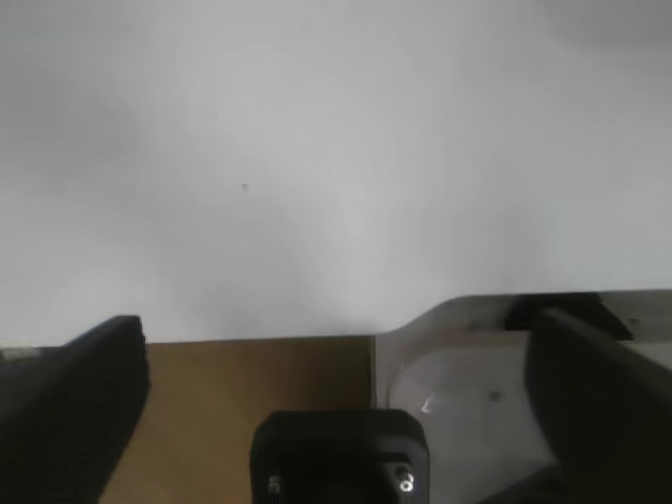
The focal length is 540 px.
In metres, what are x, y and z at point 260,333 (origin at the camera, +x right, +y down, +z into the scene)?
(-0.045, 0.049, 0.328)

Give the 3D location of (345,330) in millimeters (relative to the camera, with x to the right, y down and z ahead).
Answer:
(6, 47, 329)

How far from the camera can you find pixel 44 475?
86 mm

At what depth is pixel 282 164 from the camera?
304 mm

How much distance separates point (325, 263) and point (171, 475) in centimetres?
16.9

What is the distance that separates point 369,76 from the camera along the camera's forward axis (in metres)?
0.295

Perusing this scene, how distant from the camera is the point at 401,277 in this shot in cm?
31.8

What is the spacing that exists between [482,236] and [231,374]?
172mm

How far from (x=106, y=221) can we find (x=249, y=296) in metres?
0.090

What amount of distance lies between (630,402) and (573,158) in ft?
0.816

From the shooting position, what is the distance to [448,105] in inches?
11.77

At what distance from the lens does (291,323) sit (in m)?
0.327

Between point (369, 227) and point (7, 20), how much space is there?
220 millimetres

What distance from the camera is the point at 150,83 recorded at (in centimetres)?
29.4

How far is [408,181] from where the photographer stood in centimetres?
30.7

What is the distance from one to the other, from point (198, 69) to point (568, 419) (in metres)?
0.257

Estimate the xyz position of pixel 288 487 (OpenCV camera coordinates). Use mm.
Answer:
(-24, 121, 285)

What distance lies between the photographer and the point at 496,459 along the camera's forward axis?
0.345 metres
